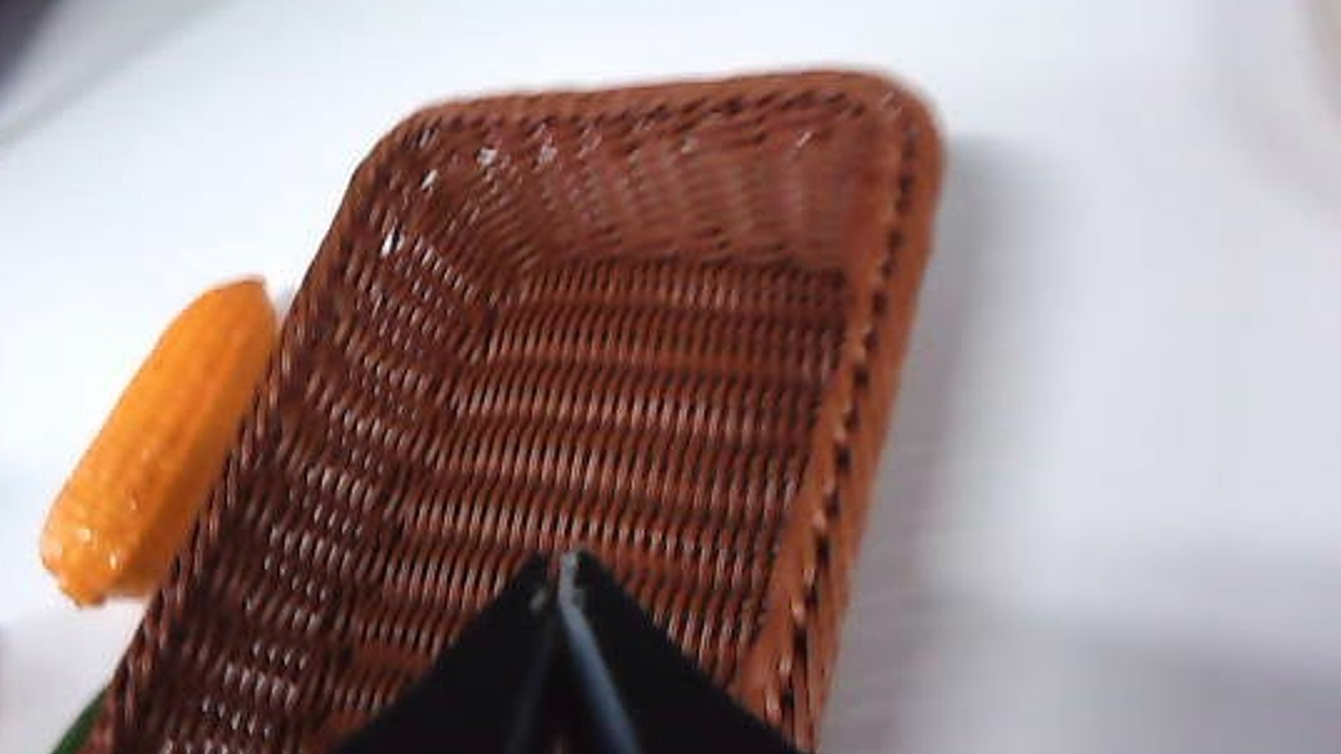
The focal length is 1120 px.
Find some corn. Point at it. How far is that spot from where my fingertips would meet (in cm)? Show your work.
Where the fingertips would meet: pixel (570, 636), depth ≈ 12.3 cm
Corn: pixel (123, 513), depth ≈ 36.0 cm
Ahead = object depth - fingertip depth = 36.0 - 12.3 = 23.7 cm
Right of the fingertips ≈ -14.1 cm
Down from the fingertips ≈ 1.7 cm
Straight-line distance = √(ahead² + right² + down²) = √(23.7² + (-14.1)² + 1.7²) = 27.6 cm
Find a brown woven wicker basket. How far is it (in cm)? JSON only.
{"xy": [600, 320], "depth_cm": 36.8}
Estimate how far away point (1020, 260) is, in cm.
33.2
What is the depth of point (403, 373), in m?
0.37
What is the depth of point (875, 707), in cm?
28.6
